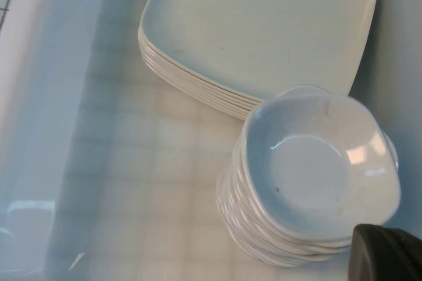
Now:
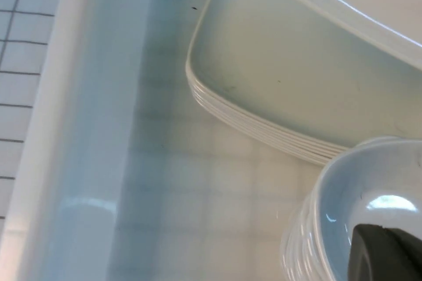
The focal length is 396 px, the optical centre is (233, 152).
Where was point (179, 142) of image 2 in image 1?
[128, 101]
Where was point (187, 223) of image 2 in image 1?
[133, 172]
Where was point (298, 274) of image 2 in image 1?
[229, 203]
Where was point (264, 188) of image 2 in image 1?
[204, 145]
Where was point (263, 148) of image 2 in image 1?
[205, 111]
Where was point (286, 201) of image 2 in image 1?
[223, 157]
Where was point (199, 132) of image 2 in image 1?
[147, 94]
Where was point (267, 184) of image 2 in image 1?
[207, 141]
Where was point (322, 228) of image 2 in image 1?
[248, 158]
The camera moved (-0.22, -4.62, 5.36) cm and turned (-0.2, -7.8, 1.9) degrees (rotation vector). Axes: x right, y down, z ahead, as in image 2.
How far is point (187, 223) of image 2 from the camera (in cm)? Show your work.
Same point in image 1: (133, 172)
Lens distortion: small
With the camera's turn undone = (133, 172) rotated by (0.2, 7.8, -1.9) degrees = (189, 172)
Disparity in y = 172 - 223 = -51 px
Pixels from centre = 172 - 152 = 20 px
Depth = (focal length * move down - pixels from centre * move ahead) / disparity = (396 * (-4.62) - 20 * 5.36) / (-51) = (-1829.52 - 107.2) / (-51) = -1936.72 / (-51) = 38.0 cm
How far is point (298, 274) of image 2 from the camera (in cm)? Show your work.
Same point in image 1: (229, 203)
Lens distortion: small
With the camera's turn undone = (229, 203) rotated by (0.2, 7.8, -1.9) degrees = (285, 201)
Disparity in y = 201 - 274 = -73 px
Pixels from centre = 201 - 152 = 49 px
Depth = (focal length * move down - pixels from centre * move ahead) / disparity = (396 * (-4.62) - 49 * 5.36) / (-73) = (-1829.52 - 262.64) / (-73) = -2092.16 / (-73) = 28.7 cm
